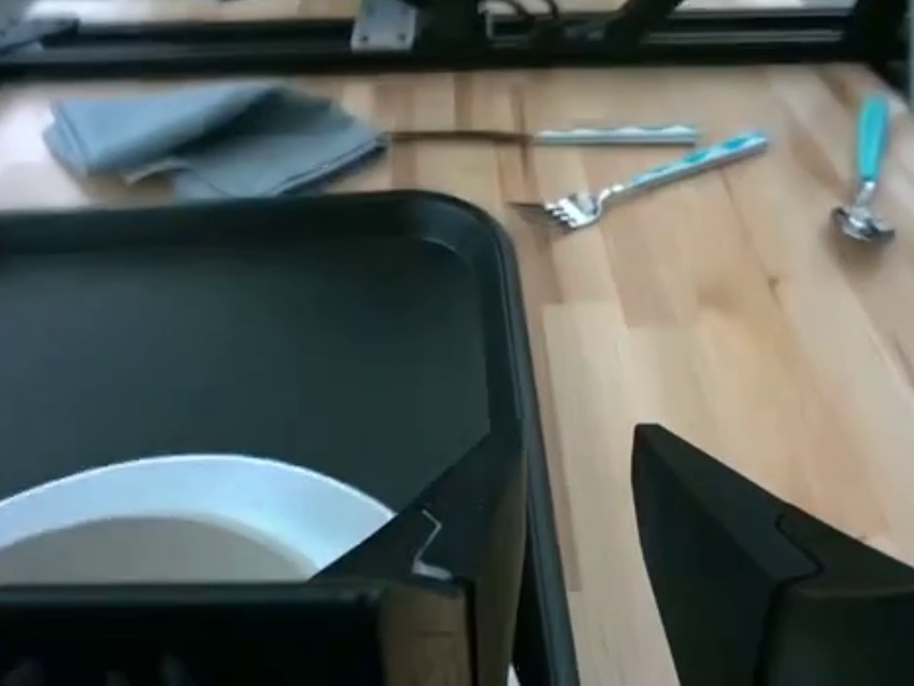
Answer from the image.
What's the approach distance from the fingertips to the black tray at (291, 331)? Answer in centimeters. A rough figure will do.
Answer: 21 centimeters along the approach axis.
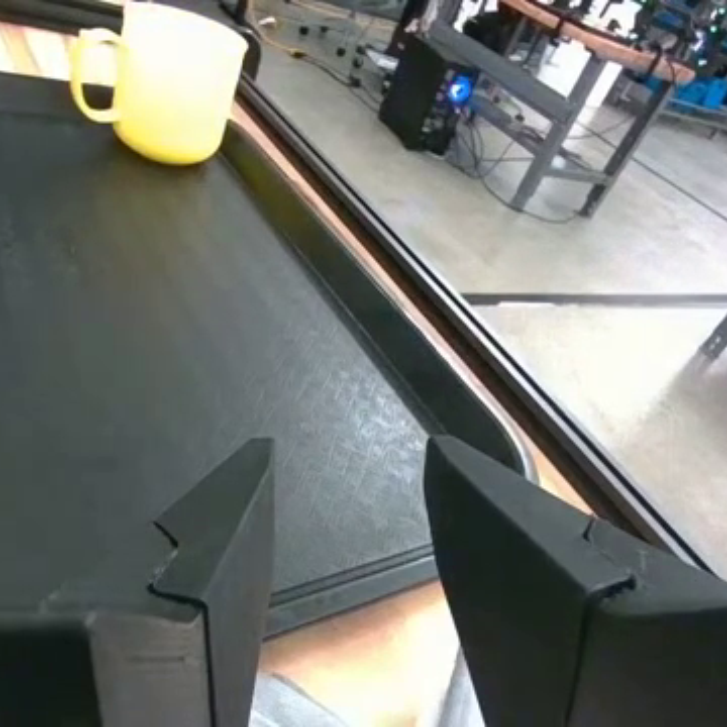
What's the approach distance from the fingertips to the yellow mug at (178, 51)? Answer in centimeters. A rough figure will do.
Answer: 39 centimeters along the approach axis.
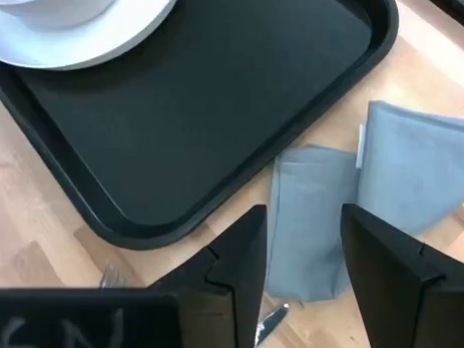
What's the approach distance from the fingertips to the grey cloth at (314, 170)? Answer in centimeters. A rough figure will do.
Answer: 18 centimeters along the approach axis.
